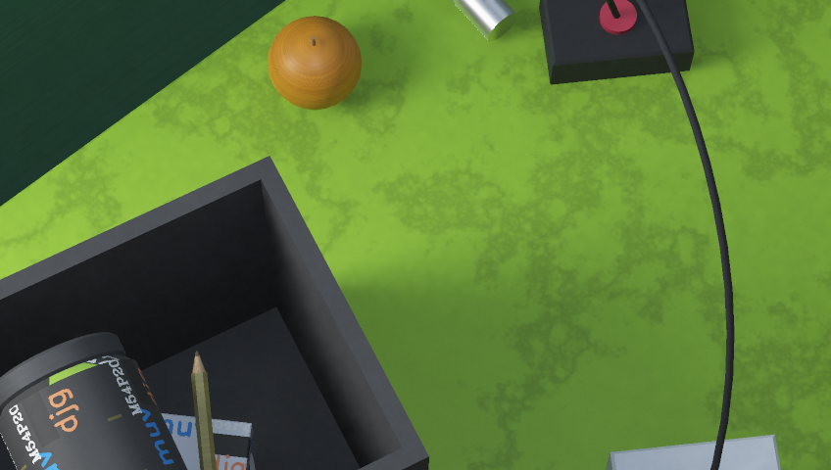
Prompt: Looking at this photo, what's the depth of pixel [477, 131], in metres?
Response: 1.76

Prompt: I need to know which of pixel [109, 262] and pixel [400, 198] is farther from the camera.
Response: pixel [400, 198]

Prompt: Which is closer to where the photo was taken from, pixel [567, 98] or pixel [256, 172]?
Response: pixel [256, 172]

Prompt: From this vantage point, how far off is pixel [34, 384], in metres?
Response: 1.46

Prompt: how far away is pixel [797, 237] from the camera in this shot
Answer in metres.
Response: 1.73

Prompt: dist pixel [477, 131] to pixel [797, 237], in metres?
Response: 0.22

